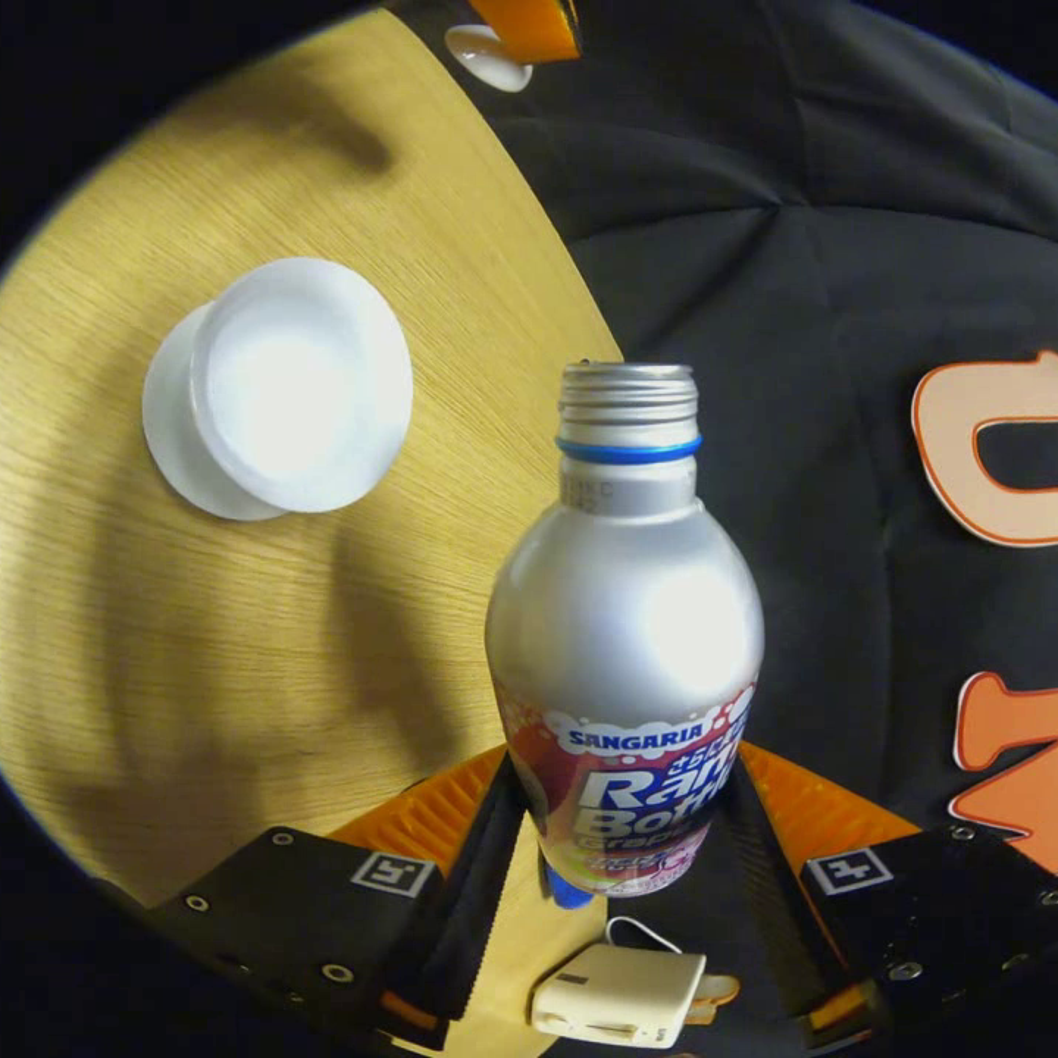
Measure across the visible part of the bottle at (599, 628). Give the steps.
True span ≈ 5.6 cm
Endpoints: (487, 628), (761, 628)
Span in pixels = 761 − 487 = 274 px
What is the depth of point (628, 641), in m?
0.08
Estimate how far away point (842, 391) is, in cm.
52.0
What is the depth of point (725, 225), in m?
0.53
